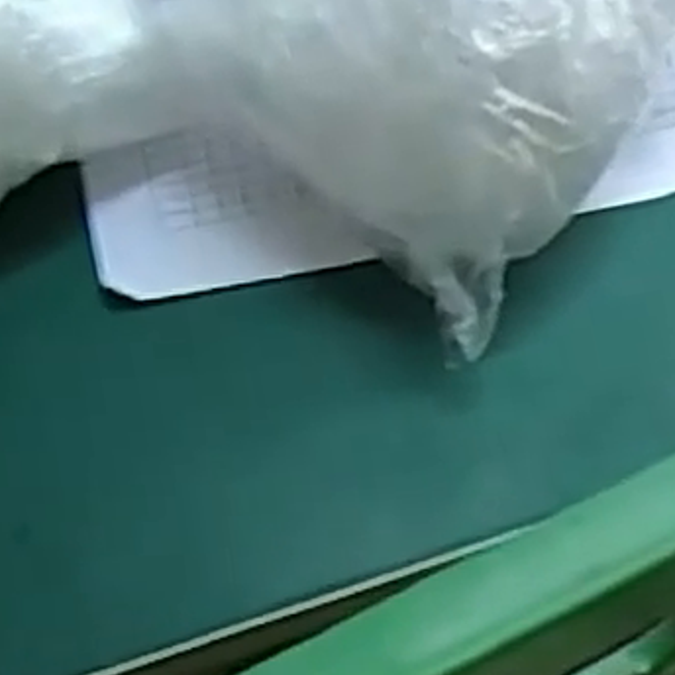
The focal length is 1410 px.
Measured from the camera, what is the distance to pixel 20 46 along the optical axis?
358 millimetres

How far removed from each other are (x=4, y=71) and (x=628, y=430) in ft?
0.633

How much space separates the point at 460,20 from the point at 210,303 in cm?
10.9

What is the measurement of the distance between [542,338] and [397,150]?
0.074m

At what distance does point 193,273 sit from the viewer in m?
0.401

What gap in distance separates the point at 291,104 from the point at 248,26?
0.024m

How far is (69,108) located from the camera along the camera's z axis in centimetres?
37.5

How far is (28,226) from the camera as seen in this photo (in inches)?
15.87

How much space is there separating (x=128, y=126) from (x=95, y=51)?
0.091 ft

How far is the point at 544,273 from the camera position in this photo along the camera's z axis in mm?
404

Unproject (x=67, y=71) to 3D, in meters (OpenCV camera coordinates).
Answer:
(-0.071, -0.070, 0.370)

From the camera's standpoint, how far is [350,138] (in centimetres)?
36.7

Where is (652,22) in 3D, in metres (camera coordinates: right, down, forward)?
(0.076, -0.077, 0.354)

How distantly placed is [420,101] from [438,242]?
0.038 meters

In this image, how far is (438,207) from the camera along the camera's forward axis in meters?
0.365

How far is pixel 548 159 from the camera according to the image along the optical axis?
1.154 feet

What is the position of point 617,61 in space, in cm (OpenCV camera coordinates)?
(6.7, -6.7, 35.3)

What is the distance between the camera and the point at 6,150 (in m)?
0.373
